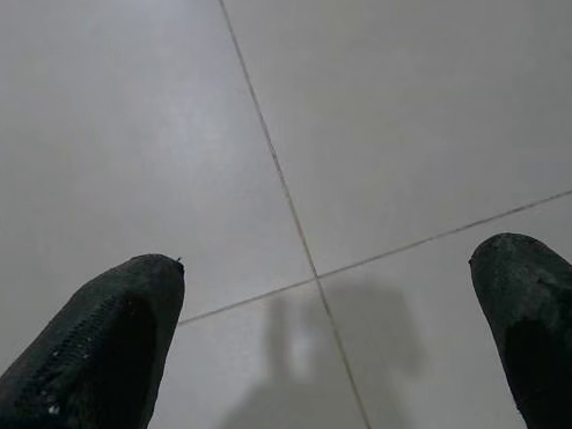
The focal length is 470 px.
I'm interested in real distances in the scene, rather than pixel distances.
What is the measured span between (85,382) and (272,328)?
29.5 centimetres

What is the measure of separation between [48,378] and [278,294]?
30.0cm

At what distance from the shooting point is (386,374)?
34.1 centimetres

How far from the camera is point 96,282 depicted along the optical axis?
0.263 ft

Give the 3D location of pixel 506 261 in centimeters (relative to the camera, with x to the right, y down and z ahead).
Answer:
(4.1, 0.9, 8.7)

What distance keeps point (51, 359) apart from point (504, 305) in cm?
7.6

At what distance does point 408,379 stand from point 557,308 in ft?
0.957

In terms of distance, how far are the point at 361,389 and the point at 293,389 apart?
1.94 inches

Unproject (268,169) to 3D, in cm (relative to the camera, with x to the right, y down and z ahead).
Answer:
(-1.4, -3.5, 37.6)

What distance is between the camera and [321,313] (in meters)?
0.355

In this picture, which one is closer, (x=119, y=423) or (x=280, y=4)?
(x=119, y=423)

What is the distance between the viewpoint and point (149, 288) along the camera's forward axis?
0.272ft

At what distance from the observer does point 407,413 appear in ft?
1.091

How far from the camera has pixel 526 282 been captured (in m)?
0.080

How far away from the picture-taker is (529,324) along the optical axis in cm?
7.8

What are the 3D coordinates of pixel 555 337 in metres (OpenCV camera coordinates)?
(0.041, 0.019, 0.071)

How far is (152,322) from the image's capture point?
82 millimetres

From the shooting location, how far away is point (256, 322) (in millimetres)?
353

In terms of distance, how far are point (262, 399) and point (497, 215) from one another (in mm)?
229
